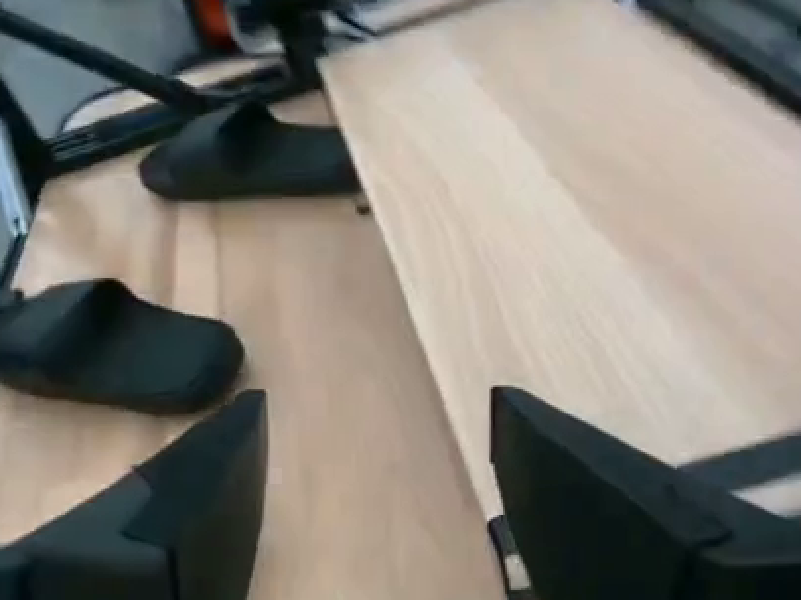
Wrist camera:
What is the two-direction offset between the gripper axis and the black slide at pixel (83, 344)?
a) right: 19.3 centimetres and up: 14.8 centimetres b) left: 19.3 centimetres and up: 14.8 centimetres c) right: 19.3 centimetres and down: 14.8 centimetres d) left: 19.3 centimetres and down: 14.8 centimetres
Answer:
d)
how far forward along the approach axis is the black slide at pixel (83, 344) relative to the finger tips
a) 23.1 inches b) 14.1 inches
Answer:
b)
